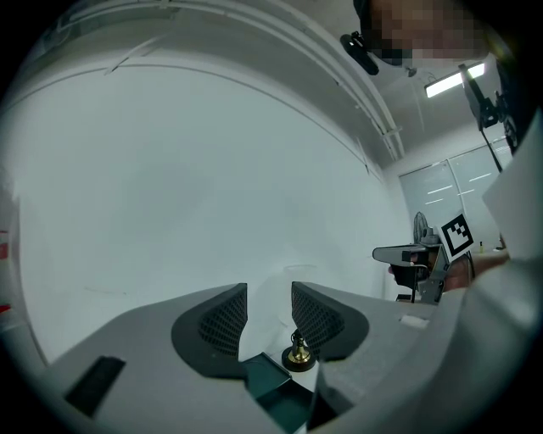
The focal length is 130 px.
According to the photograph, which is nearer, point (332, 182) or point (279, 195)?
point (279, 195)

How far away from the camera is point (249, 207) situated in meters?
0.46

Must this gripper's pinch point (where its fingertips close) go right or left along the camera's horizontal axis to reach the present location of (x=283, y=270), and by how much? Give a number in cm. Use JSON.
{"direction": "right", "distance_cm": 4.0}

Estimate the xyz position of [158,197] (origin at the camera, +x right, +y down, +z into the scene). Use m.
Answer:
(-0.344, -0.059, 0.312)

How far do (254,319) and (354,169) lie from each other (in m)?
1.41

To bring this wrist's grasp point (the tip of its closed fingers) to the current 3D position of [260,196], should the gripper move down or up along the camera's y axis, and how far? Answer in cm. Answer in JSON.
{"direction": "up", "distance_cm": 13.3}

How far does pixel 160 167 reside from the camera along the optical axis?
32.6 cm

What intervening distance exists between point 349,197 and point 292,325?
926 mm

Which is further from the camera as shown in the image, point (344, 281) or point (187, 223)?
point (344, 281)

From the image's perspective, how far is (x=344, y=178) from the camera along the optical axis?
911mm

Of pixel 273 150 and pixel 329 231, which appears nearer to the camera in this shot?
pixel 273 150

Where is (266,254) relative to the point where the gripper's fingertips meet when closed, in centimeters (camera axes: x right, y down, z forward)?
(-2.5, 8.7, 34.7)

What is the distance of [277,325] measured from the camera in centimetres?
41.3

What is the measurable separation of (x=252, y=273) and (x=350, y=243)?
27.41 inches

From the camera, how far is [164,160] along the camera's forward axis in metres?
0.33

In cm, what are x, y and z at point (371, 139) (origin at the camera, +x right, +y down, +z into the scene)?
(174.6, -135.5, 170.5)

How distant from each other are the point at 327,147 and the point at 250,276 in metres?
1.02

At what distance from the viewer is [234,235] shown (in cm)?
41.4

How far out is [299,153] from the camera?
2.251ft

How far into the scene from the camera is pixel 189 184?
369 millimetres

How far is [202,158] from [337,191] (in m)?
0.80

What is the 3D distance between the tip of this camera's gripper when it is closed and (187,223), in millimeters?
354

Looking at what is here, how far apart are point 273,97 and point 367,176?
52.91 inches

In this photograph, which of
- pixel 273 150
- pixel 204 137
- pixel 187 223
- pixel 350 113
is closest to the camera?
pixel 187 223

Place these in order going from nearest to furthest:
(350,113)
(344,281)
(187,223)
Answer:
(187,223)
(344,281)
(350,113)

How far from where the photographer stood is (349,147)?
47.14 inches

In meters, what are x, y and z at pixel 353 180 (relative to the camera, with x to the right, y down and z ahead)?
(0.734, -0.328, 1.013)
